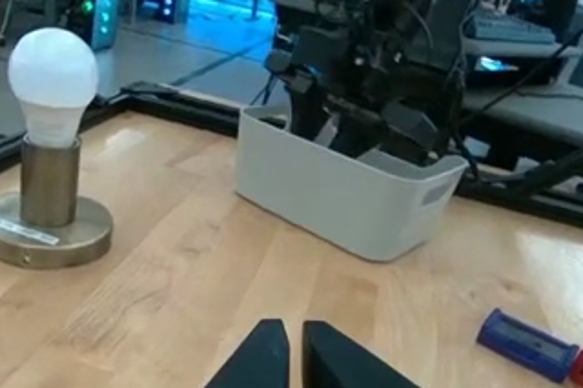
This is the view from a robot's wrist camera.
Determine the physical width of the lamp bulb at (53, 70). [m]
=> 0.055 m.
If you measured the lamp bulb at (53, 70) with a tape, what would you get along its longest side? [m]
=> 0.078 m.
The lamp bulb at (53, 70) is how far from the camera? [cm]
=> 38.0 cm.
